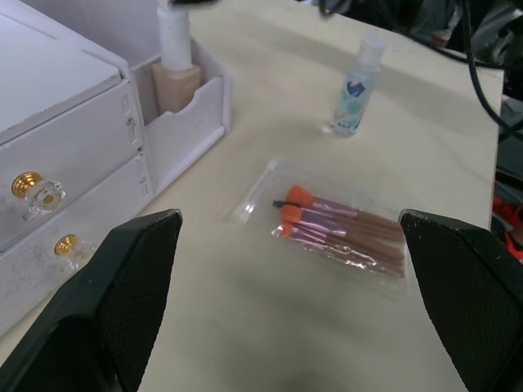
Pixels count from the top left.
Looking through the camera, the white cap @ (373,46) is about 30.0 centimetres away.
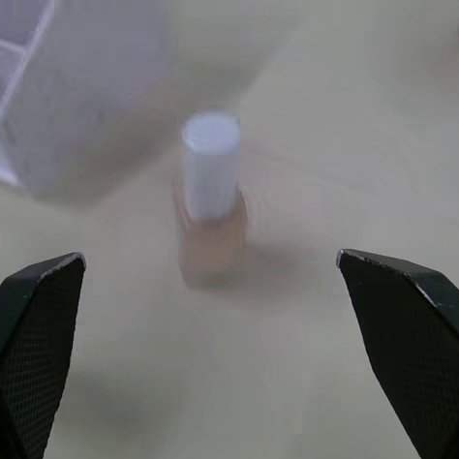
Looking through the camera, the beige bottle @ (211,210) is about 17.3 centimetres away.
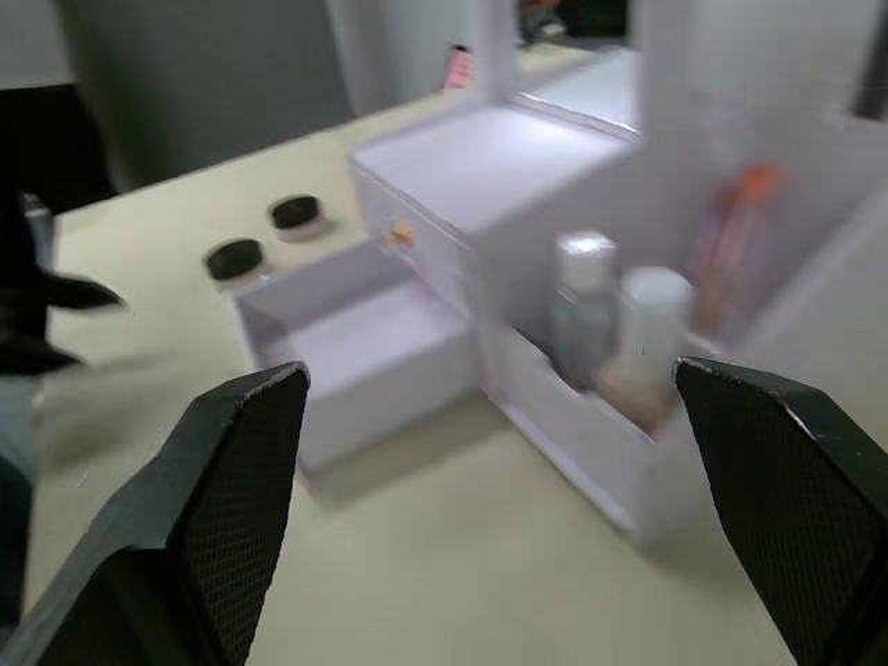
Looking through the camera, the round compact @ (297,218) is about 53.5 centimetres away.
